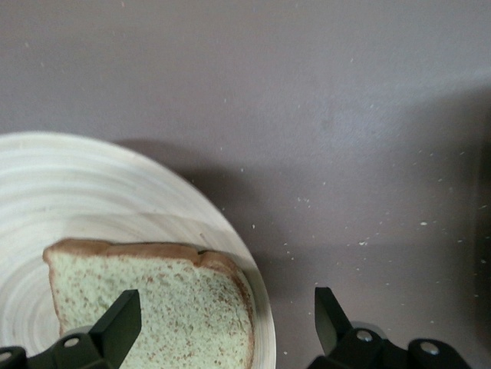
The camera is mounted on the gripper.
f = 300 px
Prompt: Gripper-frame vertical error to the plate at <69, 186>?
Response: Up: 5.4 cm

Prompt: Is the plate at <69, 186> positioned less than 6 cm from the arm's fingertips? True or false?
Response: False

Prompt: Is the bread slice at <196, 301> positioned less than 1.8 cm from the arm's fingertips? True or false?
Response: False

